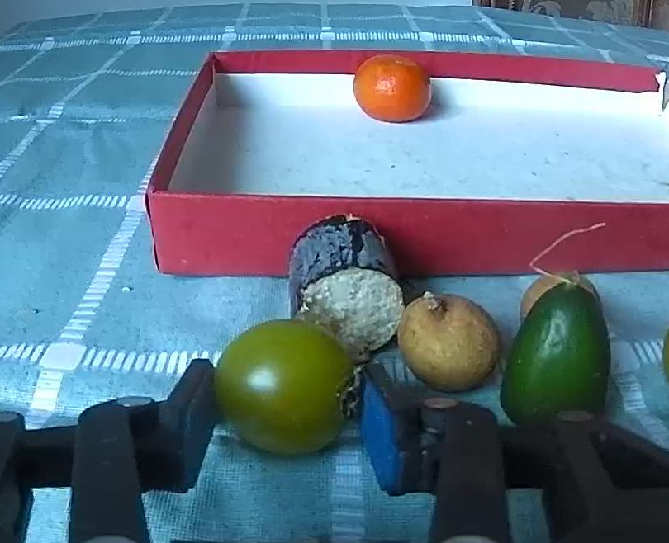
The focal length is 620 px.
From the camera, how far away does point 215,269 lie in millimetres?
217

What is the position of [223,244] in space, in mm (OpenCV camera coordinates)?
(-38, -9, 209)

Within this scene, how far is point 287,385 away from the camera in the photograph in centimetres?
14.3

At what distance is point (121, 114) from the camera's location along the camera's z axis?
0.36 meters

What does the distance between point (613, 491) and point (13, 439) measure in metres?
0.09

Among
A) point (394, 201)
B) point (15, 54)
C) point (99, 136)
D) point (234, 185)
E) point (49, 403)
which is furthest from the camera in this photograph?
point (15, 54)

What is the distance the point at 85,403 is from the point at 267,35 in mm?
442

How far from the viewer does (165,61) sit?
1.519 ft

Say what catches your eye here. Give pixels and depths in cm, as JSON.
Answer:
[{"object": "green avocado", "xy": [557, 365], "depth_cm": 15.5}, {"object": "small orange", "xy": [391, 87], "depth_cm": 32.6}, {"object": "dark cut cylinder", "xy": [348, 281], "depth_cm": 17.6}, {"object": "green tomato", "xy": [286, 385], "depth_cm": 14.3}, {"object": "tan round fruit", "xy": [447, 342], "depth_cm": 16.7}, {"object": "red tray", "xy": [491, 236], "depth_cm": 21.0}]

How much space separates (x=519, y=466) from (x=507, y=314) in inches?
4.63

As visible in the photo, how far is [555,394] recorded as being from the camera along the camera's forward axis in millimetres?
155

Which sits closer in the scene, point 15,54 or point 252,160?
point 252,160

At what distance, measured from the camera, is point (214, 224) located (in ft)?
0.67

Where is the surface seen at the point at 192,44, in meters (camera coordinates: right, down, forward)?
(-0.125, -0.201, 0.511)

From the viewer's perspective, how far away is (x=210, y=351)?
0.19 meters

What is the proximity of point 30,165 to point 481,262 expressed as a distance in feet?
0.78

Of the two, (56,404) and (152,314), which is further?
(152,314)

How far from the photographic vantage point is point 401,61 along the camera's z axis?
1.093 feet
